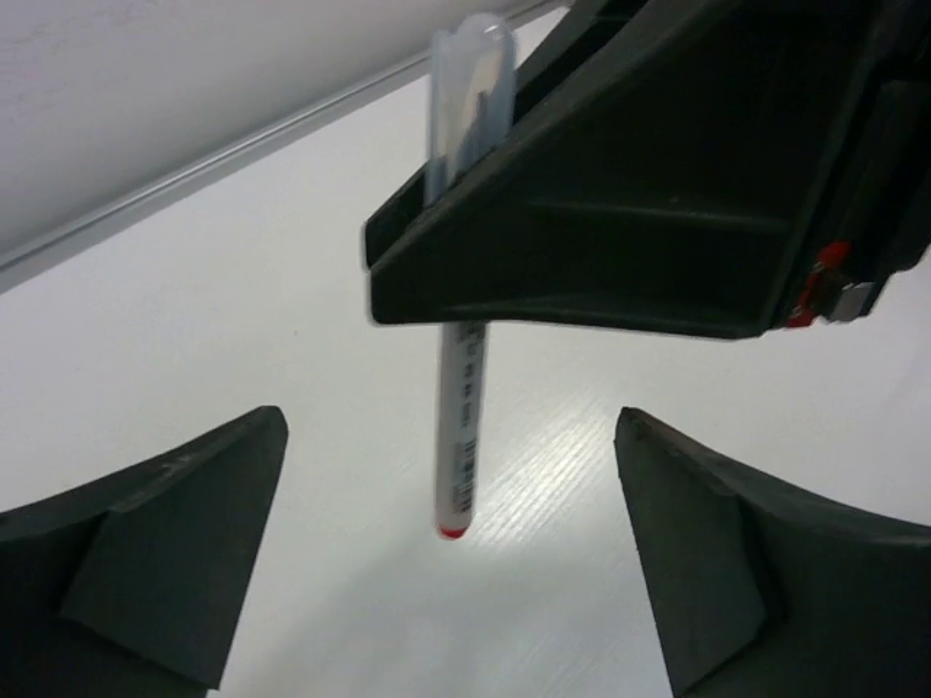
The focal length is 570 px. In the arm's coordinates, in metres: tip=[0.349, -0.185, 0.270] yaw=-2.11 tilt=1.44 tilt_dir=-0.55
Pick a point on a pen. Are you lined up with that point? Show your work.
Pen: at (460, 422)
Where the gripper would land if lowered vertically: (447, 419)
Offset right in the image ≈ 0.003 m
Offset up in the image ≈ -0.003 m
Image right, in the arm's axes = (cos(yaw), sin(yaw)) = (cos(-2.11), sin(-2.11)) = (-0.513, -0.858)
Image up, in the arm's axes = (-sin(yaw), cos(yaw)) = (0.858, -0.513)
Move = offset right · image right + offset up · image up = 0.003 · (-0.513, -0.858) + (-0.003) · (0.858, -0.513) = (-0.004, -0.001) m
New position = tip + move = (0.349, -0.185) + (-0.004, -0.001) = (0.345, -0.186) m
Length of the move = √((-0.004)² + (-0.001)²) = 0.004 m
Lined up (within 0.02 m)? 0.004 < 0.02, so yes
